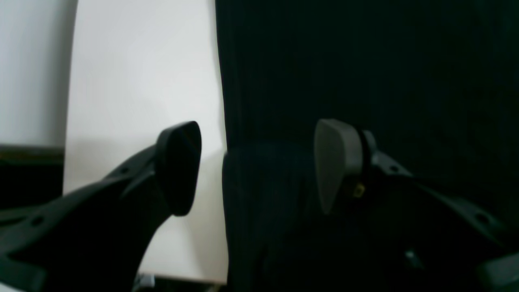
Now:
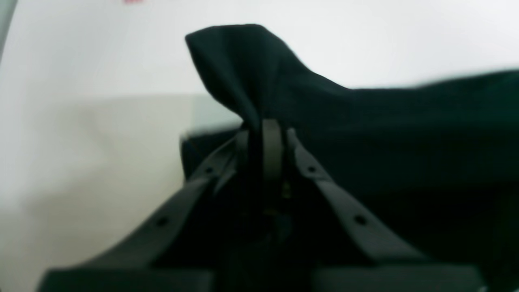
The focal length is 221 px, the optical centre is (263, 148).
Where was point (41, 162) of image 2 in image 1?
[126, 95]
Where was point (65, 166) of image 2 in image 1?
[142, 99]
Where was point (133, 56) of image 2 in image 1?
[196, 13]
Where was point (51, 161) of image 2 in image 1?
[133, 94]
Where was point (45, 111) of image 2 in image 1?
[129, 56]
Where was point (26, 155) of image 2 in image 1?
[115, 89]
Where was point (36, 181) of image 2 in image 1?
[122, 109]
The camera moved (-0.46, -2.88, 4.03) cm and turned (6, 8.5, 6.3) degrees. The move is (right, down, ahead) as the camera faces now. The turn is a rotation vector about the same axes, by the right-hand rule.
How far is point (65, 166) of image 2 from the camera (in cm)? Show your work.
Match in image 1: (142, 99)
Lens distortion: small
With the camera's turn undone = (142, 99) rotated by (-6, -8.5, -6.3) degrees = (94, 136)
Disparity in y = 136 - 166 = -30 px
Pixels from centre = 136 - 148 = -12 px
Depth = (focal length * move down - pixels from centre * move ahead) / disparity = (221 * (-2.88) - (-12) * 4.03) / (-30) = (-636.48 - (-48.36)) / (-30) = -588.12 / (-30) = 19.6 cm
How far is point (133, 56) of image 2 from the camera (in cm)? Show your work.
Match in image 1: (196, 13)
Lens distortion: small
With the camera's turn undone = (196, 13) rotated by (-6, -8.5, -6.3) degrees = (150, 46)
Disparity in x = 150 - 133 = 17 px
Pixels from centre = 150 - 263 = -113 px
Depth = (focal length * move right - pixels from centre * move ahead) / disparity = (221 * (-0.46) - (-113) * 4.03) / 17 = (-101.66 - (-455.39)) / 17 = 353.73 / 17 = 20.8 cm
